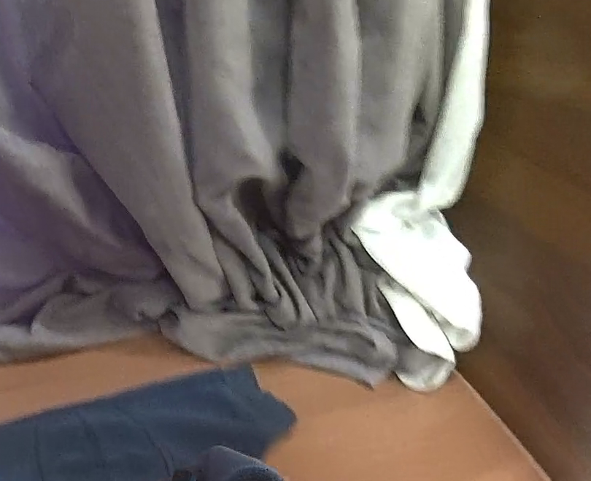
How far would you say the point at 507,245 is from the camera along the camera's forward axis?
0.413 m

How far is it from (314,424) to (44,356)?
0.920ft

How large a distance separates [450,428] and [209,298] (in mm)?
272

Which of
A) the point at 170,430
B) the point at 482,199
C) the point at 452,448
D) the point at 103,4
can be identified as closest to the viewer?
the point at 103,4

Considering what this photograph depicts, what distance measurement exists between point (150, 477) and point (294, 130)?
0.903 ft

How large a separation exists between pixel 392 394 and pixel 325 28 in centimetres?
34.1

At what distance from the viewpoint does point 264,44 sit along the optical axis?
31.4 centimetres

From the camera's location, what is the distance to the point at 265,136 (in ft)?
1.082

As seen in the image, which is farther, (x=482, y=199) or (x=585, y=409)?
(x=482, y=199)

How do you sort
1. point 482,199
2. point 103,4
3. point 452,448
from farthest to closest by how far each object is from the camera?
point 482,199 > point 452,448 > point 103,4

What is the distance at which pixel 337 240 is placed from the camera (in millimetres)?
449

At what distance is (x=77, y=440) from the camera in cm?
29.0

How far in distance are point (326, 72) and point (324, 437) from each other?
292 mm

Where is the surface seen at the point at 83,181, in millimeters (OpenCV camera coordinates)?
(-173, -57, 349)

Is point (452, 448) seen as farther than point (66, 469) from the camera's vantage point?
Yes

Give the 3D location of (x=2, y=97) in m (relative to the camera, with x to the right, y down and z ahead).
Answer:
(-0.213, -0.126, 0.285)

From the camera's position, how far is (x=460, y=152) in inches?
16.03

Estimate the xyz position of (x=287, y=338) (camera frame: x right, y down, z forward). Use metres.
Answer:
(-0.008, 0.102, 0.468)

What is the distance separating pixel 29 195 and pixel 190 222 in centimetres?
14.4

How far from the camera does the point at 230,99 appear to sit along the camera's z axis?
11.86 inches

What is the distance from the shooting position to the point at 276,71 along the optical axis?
0.328m

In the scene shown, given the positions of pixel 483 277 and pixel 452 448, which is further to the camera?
pixel 483 277

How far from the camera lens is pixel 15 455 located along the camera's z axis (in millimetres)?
262
